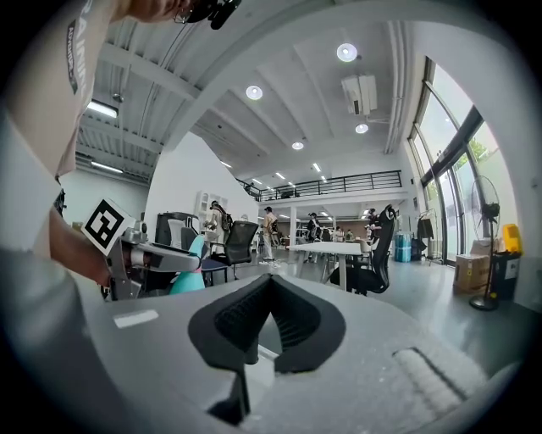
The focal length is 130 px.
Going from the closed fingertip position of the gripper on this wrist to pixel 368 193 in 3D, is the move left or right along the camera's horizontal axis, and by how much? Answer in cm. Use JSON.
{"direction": "right", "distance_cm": 398.4}

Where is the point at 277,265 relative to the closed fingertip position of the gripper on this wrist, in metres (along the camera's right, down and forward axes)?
(0.171, 1.269, 3.088)

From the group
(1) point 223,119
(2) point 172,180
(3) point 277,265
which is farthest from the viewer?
(1) point 223,119

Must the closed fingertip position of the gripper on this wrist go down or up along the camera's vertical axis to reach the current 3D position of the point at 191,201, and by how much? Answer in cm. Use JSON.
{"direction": "up", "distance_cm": 39.7}

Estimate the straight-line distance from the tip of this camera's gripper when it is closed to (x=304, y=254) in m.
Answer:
1.019

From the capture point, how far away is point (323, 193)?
5.772 meters

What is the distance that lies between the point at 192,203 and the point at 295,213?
462.7 centimetres

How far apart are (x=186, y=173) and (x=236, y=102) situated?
3.996m

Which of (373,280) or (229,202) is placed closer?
(373,280)

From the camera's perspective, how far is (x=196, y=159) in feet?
10.337

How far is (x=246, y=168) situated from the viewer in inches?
330.80

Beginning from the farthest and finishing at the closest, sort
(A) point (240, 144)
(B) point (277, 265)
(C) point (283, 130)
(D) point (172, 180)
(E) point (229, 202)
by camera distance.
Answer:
(A) point (240, 144)
(C) point (283, 130)
(E) point (229, 202)
(B) point (277, 265)
(D) point (172, 180)

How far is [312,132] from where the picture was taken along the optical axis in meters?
5.515

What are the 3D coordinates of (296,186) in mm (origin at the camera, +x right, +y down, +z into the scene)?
(1457, -1573, 7091)

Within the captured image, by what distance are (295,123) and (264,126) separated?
1.489 metres

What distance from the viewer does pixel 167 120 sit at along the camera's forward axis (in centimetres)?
159.5

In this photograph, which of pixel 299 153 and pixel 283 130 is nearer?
pixel 283 130

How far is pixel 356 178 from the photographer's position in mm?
5010

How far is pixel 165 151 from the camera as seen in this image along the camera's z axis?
6.875ft

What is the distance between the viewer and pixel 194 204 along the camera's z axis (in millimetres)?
3058

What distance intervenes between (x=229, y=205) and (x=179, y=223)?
2923 millimetres

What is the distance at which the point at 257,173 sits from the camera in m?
8.038

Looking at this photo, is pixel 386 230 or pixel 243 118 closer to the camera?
pixel 386 230

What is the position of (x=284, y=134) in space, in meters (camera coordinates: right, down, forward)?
(0.722, -4.163, 6.010)

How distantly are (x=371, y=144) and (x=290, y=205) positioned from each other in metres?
4.903

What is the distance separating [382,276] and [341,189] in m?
5.356

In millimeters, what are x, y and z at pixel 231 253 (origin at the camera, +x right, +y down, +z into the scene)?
(-507, 504, 1579)
